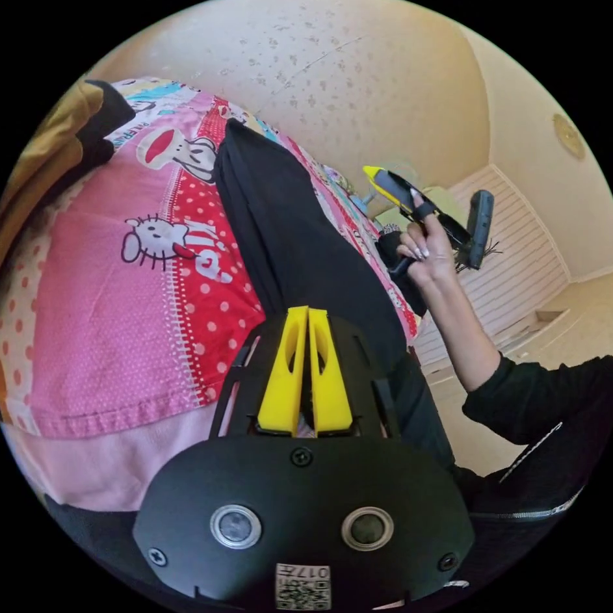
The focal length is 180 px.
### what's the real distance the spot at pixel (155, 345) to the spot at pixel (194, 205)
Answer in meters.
approx. 0.196m

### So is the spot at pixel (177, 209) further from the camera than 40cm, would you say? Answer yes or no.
no

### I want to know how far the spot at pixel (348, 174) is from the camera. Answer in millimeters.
approx. 1670mm

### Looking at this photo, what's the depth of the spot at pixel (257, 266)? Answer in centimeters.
approx. 20.7cm

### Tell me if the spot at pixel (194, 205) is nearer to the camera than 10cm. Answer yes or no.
no

